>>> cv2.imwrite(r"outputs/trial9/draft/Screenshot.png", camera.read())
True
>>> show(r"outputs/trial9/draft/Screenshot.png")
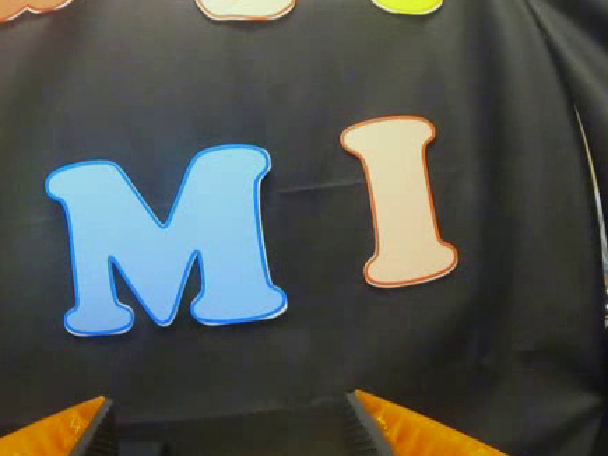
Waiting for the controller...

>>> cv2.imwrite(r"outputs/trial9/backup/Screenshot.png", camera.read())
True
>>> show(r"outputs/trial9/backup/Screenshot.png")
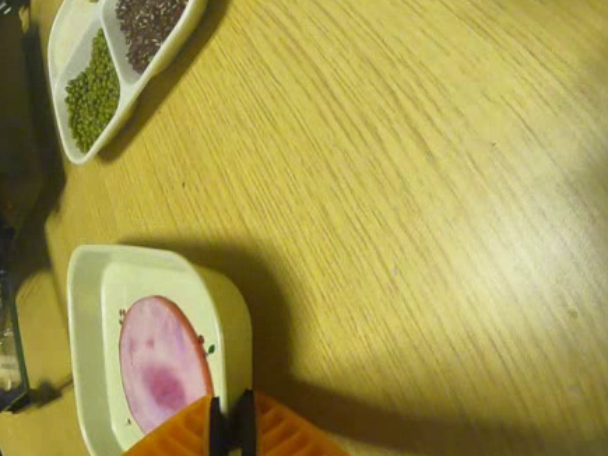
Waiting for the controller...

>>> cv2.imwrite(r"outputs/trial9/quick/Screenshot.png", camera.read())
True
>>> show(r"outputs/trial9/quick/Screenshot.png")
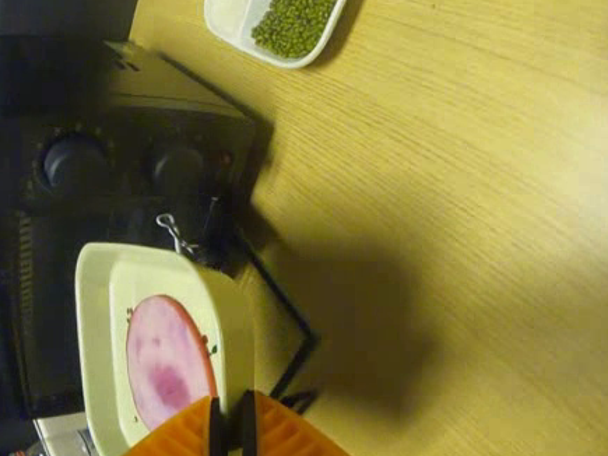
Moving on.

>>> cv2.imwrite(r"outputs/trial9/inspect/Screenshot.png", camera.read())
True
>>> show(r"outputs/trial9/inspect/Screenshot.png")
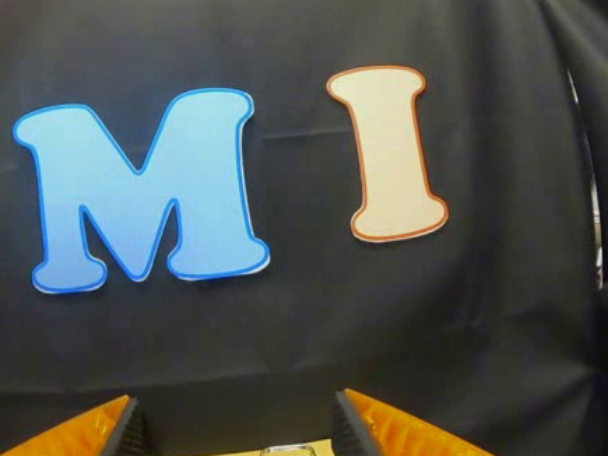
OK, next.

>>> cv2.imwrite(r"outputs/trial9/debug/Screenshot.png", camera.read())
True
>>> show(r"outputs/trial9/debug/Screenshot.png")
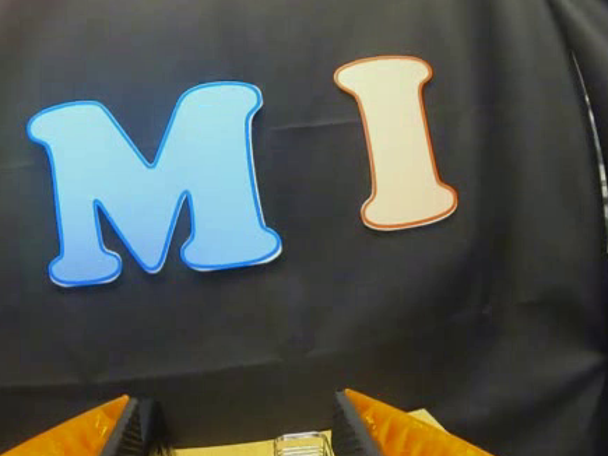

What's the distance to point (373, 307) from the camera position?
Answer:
0.676 m
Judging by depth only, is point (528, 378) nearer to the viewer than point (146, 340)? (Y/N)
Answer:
N
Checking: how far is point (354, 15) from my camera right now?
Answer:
0.649 m
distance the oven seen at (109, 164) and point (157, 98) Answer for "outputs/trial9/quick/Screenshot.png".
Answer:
0.057 m
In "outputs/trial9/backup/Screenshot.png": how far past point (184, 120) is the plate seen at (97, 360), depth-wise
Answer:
0.033 m
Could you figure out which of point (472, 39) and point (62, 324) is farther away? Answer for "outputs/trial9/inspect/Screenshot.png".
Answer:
point (472, 39)
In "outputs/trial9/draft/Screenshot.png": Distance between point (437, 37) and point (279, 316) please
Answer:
0.639 m
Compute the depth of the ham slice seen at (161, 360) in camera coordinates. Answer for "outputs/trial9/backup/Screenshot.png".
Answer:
0.172 m
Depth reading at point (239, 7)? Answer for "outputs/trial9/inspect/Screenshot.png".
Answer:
0.602 m
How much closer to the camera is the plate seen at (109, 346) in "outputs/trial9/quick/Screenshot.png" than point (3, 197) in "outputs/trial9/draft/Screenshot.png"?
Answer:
0.343 m
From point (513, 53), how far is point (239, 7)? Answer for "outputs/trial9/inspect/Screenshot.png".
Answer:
0.509 m
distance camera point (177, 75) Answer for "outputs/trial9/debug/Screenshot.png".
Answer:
0.586 m
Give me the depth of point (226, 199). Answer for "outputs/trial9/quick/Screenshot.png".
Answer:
0.322 m
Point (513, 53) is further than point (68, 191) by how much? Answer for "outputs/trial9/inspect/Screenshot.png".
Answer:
0.177 m
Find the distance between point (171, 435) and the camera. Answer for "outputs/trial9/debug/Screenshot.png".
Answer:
0.625 m
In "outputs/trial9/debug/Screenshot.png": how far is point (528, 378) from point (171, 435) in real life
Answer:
0.659 m
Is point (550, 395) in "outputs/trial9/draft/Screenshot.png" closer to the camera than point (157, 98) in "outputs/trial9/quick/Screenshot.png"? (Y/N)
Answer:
N
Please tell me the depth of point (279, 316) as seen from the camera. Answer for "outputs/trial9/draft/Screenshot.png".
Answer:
0.658 m
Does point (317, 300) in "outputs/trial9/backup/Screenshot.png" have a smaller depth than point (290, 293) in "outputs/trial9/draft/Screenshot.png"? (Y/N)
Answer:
Y
